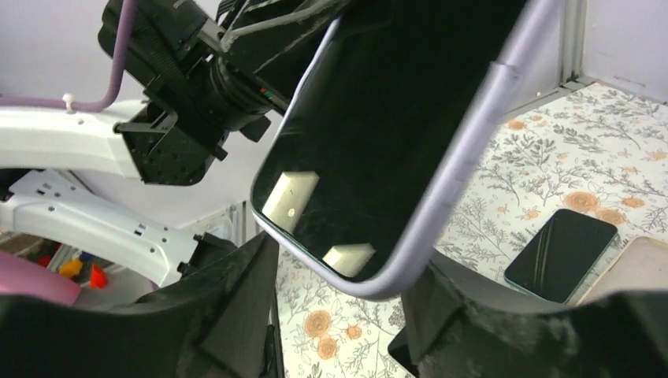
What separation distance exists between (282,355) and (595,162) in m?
0.540

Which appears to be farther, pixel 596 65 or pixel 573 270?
pixel 596 65

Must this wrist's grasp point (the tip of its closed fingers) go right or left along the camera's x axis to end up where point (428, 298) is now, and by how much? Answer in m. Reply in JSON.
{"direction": "right", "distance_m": 0.028}

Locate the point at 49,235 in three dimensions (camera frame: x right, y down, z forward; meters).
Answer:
(-0.319, 0.047, 0.373)

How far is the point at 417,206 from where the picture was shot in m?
0.088

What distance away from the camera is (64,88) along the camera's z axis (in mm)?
567

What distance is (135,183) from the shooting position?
2.244 ft

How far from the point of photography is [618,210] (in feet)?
1.450

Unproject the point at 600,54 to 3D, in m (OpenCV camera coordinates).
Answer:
(0.517, -0.271, 0.661)

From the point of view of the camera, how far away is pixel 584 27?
66.9 centimetres

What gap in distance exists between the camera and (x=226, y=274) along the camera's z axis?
9.2 cm

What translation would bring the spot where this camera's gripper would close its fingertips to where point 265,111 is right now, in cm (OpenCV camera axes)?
(-5.2, -7.8, 9.8)

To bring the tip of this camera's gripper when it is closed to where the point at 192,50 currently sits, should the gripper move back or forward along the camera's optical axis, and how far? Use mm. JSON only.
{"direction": "forward", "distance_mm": 89}

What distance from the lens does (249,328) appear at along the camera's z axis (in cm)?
10.7

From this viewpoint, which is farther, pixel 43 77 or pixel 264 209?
pixel 43 77

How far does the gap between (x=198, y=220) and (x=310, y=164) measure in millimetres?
724

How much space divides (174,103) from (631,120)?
0.681 metres

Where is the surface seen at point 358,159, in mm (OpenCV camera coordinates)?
(6, -10, 102)

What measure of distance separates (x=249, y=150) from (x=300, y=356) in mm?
417

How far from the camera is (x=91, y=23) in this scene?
0.524 m

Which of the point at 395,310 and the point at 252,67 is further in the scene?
the point at 395,310

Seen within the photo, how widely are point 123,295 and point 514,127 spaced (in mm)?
819

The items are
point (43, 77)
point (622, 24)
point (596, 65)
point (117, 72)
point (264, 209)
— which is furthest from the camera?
point (596, 65)

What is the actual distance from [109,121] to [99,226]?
155 millimetres

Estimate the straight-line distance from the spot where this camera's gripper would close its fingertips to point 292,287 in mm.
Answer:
408

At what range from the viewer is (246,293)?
0.103 meters

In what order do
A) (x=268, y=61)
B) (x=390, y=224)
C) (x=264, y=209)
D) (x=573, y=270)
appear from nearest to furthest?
(x=390, y=224)
(x=264, y=209)
(x=268, y=61)
(x=573, y=270)
